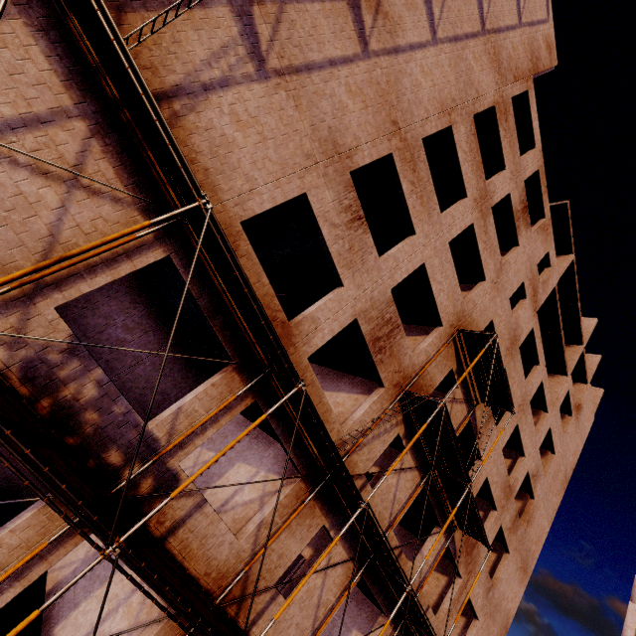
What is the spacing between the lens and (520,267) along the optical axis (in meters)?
17.2

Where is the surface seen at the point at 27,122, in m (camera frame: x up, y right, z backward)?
(3.23, -4.81, -5.26)

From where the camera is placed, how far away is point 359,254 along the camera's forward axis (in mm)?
9969

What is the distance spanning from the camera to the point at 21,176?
5.26m

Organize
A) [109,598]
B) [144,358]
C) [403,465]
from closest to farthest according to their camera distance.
1. [109,598]
2. [403,465]
3. [144,358]

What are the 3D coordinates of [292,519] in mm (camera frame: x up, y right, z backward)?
(-5512, -694, -8711)

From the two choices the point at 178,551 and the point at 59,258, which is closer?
the point at 59,258

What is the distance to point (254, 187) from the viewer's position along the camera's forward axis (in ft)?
25.4

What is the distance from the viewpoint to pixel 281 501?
28.8 ft

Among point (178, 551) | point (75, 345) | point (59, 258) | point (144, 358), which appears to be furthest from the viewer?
point (144, 358)

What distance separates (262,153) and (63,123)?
3.89m

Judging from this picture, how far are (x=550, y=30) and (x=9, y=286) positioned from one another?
2671cm

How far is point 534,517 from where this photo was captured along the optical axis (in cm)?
2081

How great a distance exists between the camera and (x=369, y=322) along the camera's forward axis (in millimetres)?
10422

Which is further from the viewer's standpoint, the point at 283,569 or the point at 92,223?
the point at 283,569

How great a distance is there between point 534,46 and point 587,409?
1065 inches

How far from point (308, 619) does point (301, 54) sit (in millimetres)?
16062

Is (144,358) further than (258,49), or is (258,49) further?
(144,358)

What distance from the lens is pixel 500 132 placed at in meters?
14.9

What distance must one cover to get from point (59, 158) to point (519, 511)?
2810 cm

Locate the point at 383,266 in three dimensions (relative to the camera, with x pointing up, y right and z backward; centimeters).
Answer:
(171, 218, -1066)

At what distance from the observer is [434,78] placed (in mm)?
11711

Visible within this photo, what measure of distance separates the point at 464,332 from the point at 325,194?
828 centimetres
